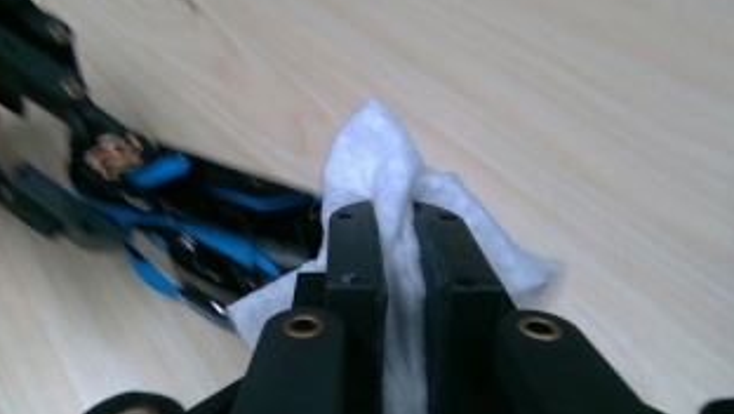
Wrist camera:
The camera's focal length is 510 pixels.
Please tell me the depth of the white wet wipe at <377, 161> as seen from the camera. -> Somewhere near 11.7 cm.
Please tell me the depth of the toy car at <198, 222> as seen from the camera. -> Somewhere near 16.1 cm.
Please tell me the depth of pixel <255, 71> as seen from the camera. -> Somewhere near 27.8 cm.
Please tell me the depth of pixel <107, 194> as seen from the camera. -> Somewhere near 16.0 cm.
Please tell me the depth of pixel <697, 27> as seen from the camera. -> Somewhere near 28.1 cm.
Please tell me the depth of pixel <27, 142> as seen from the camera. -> Somewhere near 25.3 cm.
